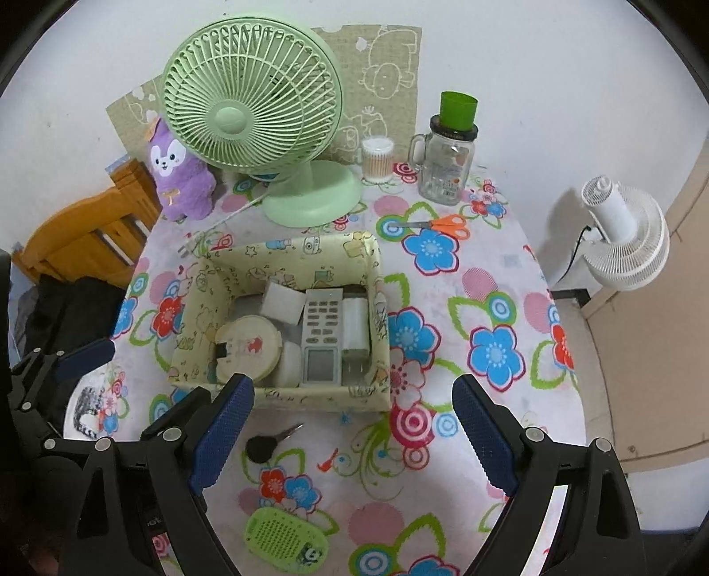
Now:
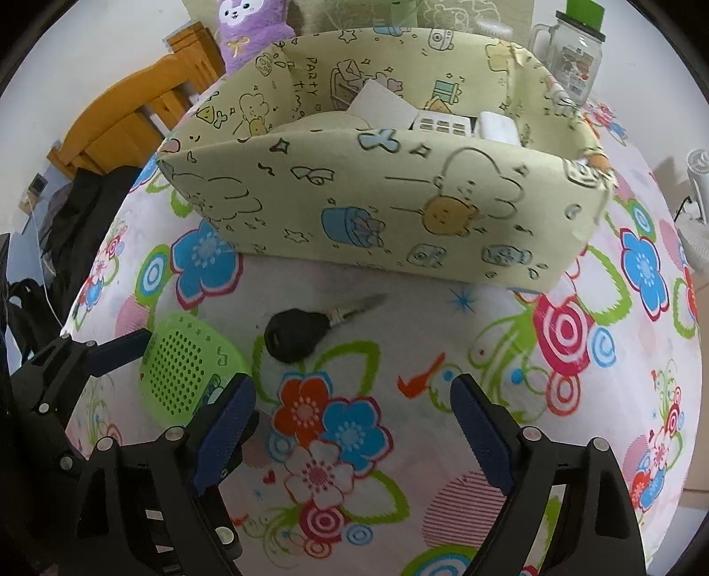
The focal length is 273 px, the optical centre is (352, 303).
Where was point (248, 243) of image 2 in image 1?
hidden
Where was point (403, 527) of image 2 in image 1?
[339, 536]
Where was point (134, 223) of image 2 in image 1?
[131, 371]
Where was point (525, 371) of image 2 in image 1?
[386, 450]
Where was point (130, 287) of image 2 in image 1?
[145, 422]
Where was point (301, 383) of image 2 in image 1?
[269, 472]
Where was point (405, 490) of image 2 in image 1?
[334, 516]
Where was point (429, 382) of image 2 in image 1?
[332, 463]
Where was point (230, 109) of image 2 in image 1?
[194, 333]
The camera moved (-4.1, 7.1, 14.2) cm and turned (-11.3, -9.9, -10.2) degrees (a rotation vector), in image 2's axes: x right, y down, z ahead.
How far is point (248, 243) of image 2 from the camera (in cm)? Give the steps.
Match in image 1: hidden, so can't triangulate
Depth ≈ 15.8 cm
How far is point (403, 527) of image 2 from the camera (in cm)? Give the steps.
Match in image 1: (339, 536)
Lens distortion: too large to triangulate
Depth ≈ 11.2 cm
